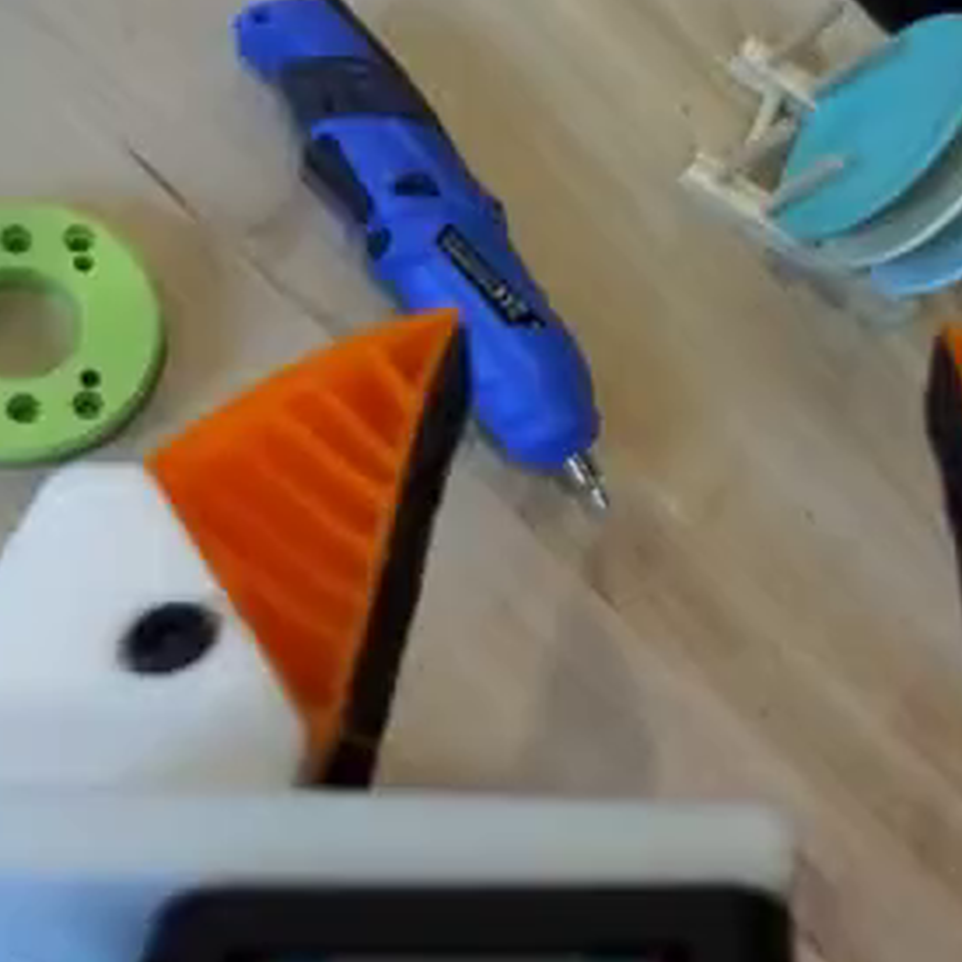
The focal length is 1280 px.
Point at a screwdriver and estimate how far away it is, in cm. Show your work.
Pixel: (386, 169)
Opposite edges: (387, 285), (499, 206)
Size in the image = sqrt((499 - 387)^2 + (285 - 206)^2) = 137 px
Physical size: about 5.3 cm
Distance from the camera = focal length * physical size / size in the image = 1280 * 5.3 / 137 = 49.5 cm
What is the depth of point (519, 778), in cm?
47.8
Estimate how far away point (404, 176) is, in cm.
48.0
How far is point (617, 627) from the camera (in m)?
0.51
